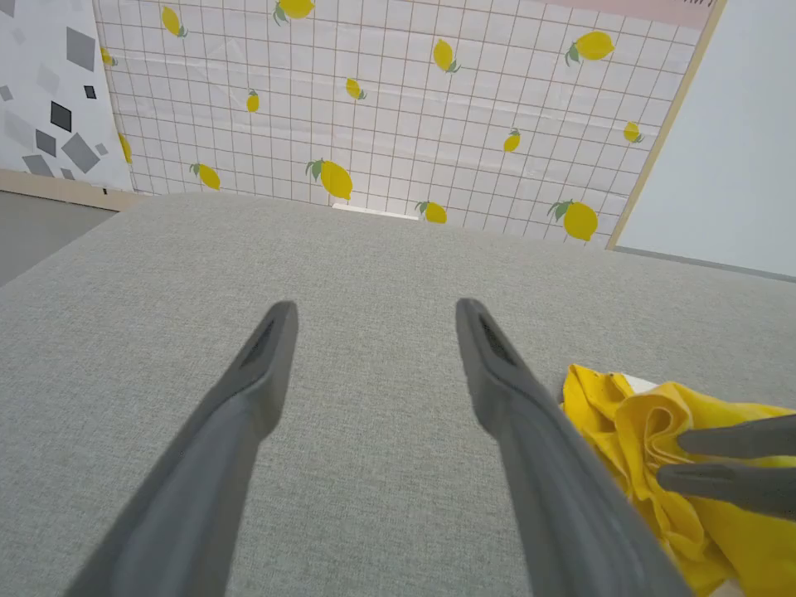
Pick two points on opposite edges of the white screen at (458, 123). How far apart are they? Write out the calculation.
Physical span ≈ 126.2 cm
Opposite edges: (116, 123), (663, 123)
Span in the image = 663 - 116 = 547 px
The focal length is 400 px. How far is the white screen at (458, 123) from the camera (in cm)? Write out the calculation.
Depth = focal length * physical span / span in the image = 400 * 126.2 / 547 = 92.3 cm
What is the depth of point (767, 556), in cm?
16.1
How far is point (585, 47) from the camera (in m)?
0.759
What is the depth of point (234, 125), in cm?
96.3
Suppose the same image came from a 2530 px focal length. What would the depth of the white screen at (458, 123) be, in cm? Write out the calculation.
Depth = focal length * physical span / span in the image = 2530 * 126.2 / 547 = 583.7 cm
